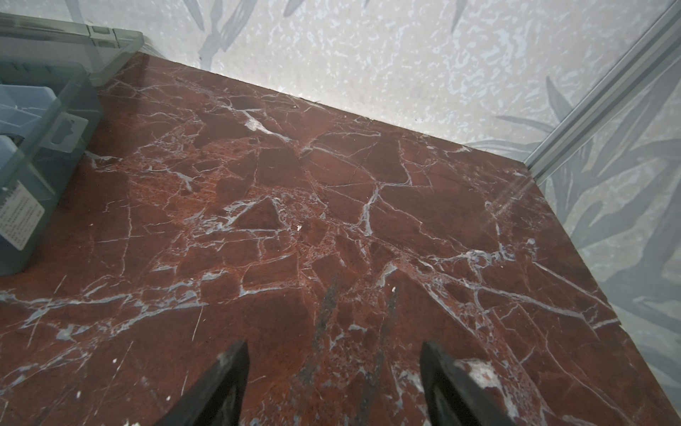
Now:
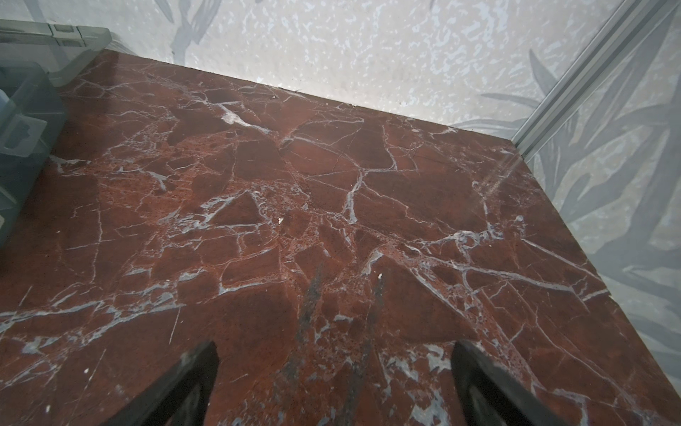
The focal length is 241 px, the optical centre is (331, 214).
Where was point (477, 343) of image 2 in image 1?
[487, 363]
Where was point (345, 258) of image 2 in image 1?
[360, 269]
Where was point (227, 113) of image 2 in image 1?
[250, 120]
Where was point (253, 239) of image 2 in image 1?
[273, 244]
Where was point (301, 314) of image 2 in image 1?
[317, 321]
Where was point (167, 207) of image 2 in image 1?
[192, 208]
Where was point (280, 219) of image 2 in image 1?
[299, 227]
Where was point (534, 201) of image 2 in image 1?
[546, 225]
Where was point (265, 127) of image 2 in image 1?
[286, 135]
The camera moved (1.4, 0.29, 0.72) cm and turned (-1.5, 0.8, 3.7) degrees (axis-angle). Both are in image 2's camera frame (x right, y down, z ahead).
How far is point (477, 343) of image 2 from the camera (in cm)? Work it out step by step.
Same point in image 1: (487, 363)
Lens distortion: small, but non-square pixels can throw off triangulation
Depth by eye ≈ 19.0 cm
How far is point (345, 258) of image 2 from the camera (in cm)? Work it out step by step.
Same point in image 1: (360, 269)
Lens distortion: small
Corrected for the turn = (360, 269) rotated by (1.5, -0.8, -3.7) degrees = (360, 260)
Disparity in x = 360 - 345 = 15 px
Pixels from centre = 360 - 331 = 29 px
Depth = (focal length × move right - pixels from centre × move ahead) / disparity = (241 × 1.4 - 29 × 0.72) / 15 = (337.4 - 20.88) / 15 = 316.52 / 15 = 21.1 cm
